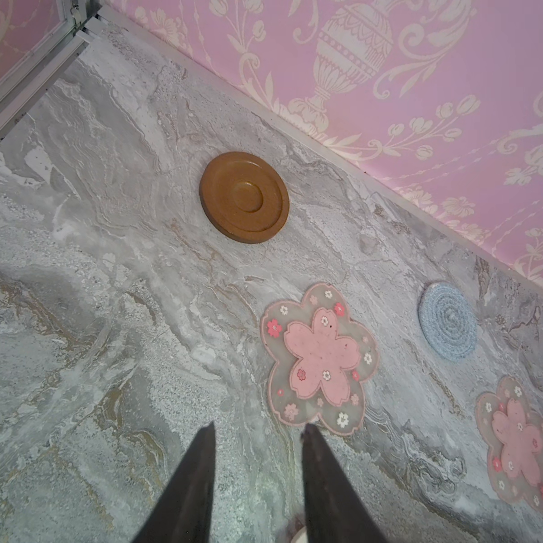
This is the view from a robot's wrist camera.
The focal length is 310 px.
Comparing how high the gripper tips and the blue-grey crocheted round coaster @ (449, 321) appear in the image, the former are lower.
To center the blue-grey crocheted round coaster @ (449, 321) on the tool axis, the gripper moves 27.4 centimetres to the right and 17.2 centimetres down.
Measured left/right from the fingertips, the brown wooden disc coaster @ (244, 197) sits 1.4 centimetres to the left.
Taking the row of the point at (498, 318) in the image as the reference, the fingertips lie below it.
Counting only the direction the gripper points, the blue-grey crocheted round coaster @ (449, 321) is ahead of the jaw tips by 28.8 centimetres.
